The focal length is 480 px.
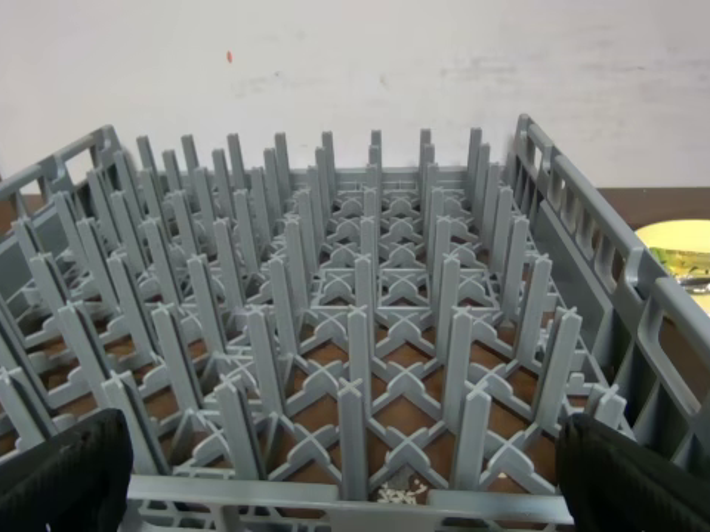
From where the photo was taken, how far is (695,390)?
240 millimetres

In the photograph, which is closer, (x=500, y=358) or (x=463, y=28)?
(x=500, y=358)

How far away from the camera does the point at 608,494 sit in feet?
0.26

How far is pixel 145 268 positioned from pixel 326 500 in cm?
35.1

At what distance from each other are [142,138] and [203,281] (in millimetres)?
347

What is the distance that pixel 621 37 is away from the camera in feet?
1.66

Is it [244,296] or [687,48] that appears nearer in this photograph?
[244,296]

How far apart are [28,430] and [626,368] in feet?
1.09

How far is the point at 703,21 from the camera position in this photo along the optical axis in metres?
0.49

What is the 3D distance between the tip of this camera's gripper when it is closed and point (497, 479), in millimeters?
194

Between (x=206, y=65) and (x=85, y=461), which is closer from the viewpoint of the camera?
(x=85, y=461)

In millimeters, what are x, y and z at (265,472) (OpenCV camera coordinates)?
(-47, 107, 248)

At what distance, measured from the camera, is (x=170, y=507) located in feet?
0.56

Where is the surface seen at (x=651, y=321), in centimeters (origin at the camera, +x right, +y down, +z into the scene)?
(15.8, 3.0, 25.8)

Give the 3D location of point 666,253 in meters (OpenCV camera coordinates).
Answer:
(0.262, -0.011, 0.407)

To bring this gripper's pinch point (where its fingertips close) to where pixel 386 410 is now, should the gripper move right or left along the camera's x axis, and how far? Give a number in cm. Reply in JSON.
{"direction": "right", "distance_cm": 2.2}

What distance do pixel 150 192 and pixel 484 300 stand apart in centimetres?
39.4

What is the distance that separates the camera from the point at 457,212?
1.689 ft

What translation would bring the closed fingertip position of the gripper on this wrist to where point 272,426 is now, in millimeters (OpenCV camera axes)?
(-45, 59, 182)

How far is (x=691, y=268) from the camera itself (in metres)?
0.39

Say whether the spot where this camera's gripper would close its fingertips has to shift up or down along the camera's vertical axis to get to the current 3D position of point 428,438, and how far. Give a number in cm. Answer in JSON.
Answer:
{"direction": "down", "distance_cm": 6.4}

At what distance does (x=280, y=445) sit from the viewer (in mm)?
273

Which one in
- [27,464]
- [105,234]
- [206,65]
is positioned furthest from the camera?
[206,65]

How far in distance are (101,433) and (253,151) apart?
54.2 cm

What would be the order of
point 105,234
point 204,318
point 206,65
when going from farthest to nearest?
point 206,65, point 105,234, point 204,318

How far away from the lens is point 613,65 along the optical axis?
520mm

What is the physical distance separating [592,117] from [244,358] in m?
0.47
